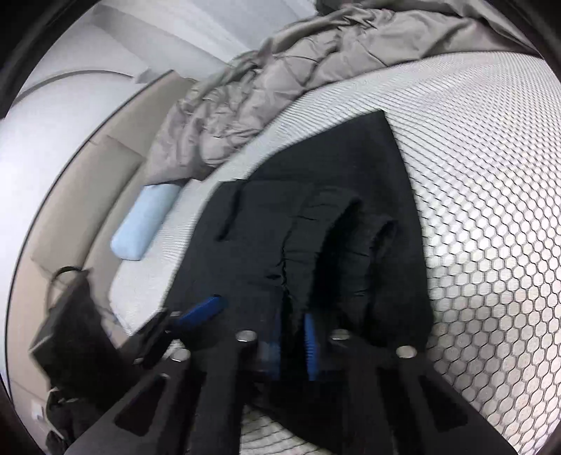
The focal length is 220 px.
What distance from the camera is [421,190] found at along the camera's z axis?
0.493ft

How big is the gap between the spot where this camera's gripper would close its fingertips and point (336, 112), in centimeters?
34.6

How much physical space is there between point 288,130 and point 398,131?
0.284m

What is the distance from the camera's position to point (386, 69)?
312 mm

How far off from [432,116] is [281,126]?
0.382 m

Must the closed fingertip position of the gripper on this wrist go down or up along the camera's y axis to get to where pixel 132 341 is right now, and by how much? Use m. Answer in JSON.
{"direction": "down", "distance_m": 0.071}

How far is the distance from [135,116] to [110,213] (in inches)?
30.99

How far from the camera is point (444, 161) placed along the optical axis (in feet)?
0.480

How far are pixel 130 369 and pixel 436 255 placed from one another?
275 mm

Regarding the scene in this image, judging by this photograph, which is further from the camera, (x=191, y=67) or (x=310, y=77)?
(x=191, y=67)

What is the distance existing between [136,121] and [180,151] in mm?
950

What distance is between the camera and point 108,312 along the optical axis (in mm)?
959

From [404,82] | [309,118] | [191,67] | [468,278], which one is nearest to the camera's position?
[468,278]

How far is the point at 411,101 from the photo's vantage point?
213 mm

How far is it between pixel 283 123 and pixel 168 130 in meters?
0.665

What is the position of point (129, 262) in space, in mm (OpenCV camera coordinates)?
(-777, 109, 874)

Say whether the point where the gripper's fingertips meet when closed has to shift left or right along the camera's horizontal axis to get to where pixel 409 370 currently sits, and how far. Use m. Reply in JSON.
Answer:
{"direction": "right", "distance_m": 0.040}

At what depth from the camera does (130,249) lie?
2.384 feet

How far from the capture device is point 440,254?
0.387 feet

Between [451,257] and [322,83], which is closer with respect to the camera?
[451,257]

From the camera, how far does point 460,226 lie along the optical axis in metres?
0.116

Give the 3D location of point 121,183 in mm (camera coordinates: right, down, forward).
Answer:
(-1079, -378, 1096)

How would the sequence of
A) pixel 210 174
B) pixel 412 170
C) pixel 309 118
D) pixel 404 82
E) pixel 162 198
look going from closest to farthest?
pixel 412 170
pixel 404 82
pixel 309 118
pixel 210 174
pixel 162 198

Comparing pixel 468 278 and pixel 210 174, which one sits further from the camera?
pixel 210 174

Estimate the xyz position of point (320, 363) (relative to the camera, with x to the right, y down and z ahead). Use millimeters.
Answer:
(12, 41, 64)

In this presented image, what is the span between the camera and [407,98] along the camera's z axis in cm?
22.0

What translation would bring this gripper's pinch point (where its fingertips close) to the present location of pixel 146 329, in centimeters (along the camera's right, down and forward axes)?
(-14.5, 5.6, 4.9)
